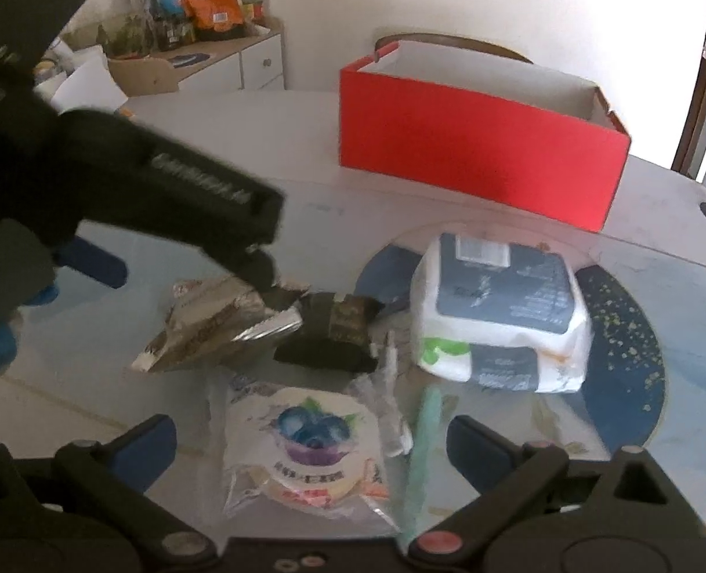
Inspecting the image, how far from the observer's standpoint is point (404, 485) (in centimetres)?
19.5

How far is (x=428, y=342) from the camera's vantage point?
0.23 meters

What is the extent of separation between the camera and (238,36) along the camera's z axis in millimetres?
1002

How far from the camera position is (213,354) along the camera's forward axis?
21.6 cm

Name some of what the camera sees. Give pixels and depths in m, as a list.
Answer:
- small dark wrapped packet (332,331): 0.230 m
- white-and-navy soft tissue pack (503,316): 0.237 m
- round dark blue placemat (631,340): 0.279 m

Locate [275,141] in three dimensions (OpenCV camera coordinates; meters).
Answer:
(-0.091, -0.177, 0.499)

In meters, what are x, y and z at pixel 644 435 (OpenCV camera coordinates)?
(0.189, 0.090, 0.218)

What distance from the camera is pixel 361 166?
44.1cm

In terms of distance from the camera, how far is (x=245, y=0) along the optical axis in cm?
101.4

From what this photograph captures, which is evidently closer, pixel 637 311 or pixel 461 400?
pixel 461 400

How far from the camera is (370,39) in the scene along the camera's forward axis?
3.694 feet

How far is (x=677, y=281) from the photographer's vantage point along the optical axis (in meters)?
0.34

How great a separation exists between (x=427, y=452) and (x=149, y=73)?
0.80 m

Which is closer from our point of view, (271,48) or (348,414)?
(348,414)

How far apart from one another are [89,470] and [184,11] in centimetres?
127.1

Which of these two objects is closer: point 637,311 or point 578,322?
point 578,322

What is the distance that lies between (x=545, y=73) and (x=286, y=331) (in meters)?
0.48

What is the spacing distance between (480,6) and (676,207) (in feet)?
2.81
